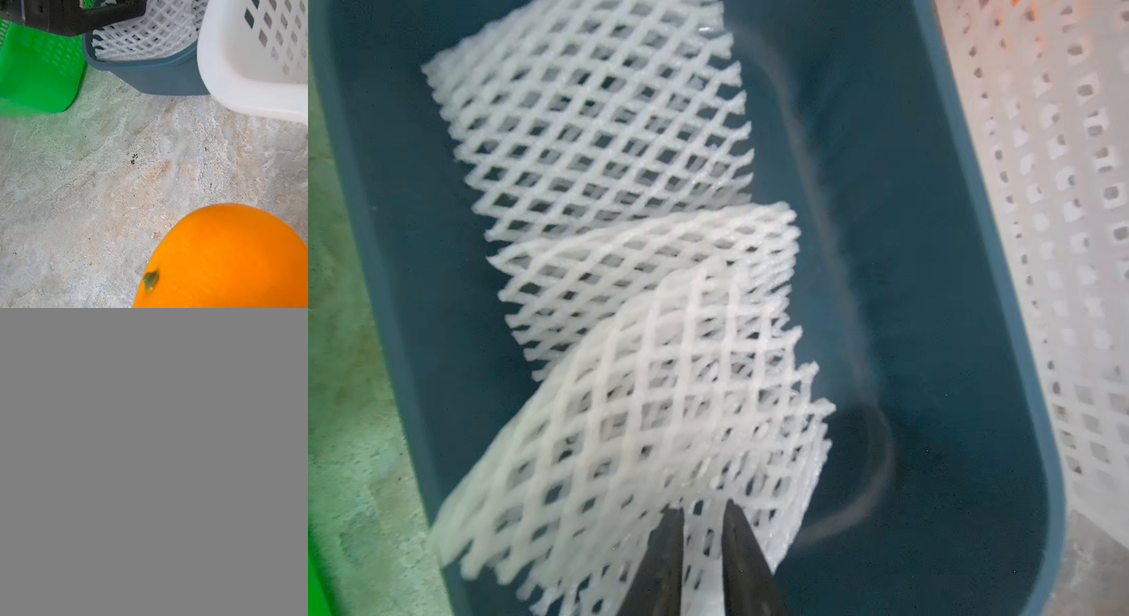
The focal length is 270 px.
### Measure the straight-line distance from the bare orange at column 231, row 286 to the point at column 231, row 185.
15.6 cm

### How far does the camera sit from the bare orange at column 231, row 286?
6.6 cm

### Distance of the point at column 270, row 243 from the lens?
7.1 cm

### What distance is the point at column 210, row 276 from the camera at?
6.9 cm

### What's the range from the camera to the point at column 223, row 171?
22.5 cm

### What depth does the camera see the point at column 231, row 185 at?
21.6 cm

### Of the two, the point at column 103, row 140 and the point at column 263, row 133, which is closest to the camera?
The point at column 263, row 133

